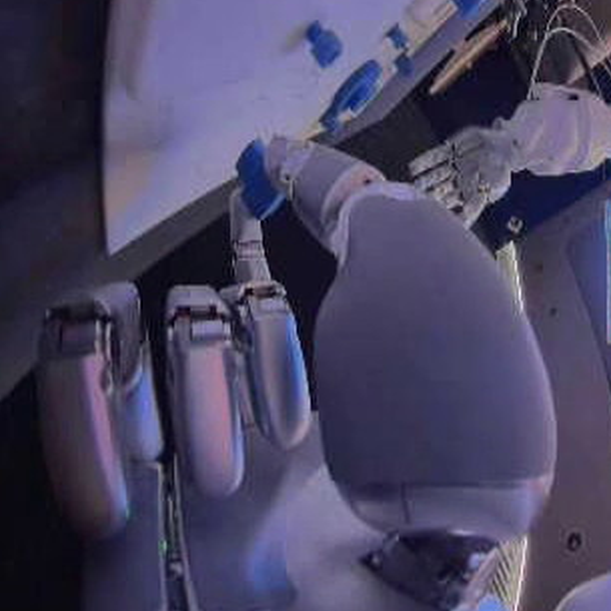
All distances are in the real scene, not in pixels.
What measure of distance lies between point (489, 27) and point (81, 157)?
5.685 feet

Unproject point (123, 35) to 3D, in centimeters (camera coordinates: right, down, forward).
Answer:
(-5.0, -5.5, 4.7)

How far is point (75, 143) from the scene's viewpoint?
0.227ft

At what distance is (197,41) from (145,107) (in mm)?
27

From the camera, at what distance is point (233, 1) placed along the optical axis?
0.185ft

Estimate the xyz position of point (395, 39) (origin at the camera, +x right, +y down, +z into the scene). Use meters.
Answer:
(0.079, -0.182, 0.179)

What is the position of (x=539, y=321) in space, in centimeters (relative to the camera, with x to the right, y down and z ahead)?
(188.3, 16.8, 171.1)

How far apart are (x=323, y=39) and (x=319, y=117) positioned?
177mm

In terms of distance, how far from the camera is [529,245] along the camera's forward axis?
222.0 cm

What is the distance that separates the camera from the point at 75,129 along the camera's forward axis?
2.55 inches

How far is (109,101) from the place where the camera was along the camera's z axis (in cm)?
6.0

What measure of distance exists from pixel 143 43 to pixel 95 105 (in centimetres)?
3.4

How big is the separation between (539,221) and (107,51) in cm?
336.2

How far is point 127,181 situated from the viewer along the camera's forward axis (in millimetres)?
104

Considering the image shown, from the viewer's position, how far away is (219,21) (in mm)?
60

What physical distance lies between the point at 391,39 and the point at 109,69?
0.229 m

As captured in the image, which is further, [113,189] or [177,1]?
[113,189]

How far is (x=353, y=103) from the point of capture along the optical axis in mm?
239

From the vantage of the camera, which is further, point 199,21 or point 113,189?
point 113,189

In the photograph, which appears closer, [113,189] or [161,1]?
[161,1]

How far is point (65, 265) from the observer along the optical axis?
120 millimetres
